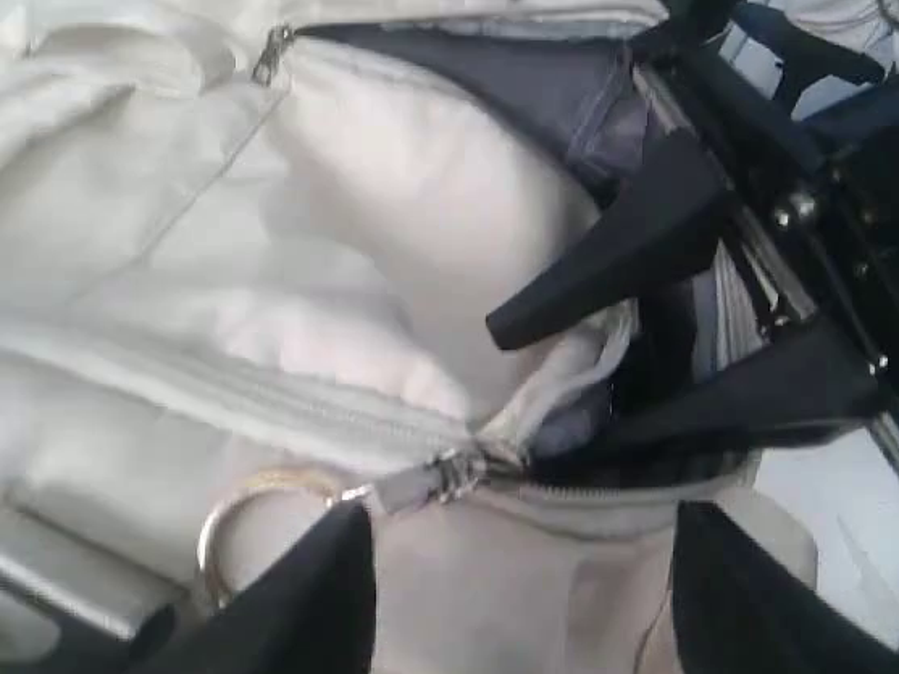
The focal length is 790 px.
I'm trying to aim at the zip slider at (281, 37) — tell me the sideways and up/down shift. No need to be exact.
119 millimetres to the left; 77 millimetres up
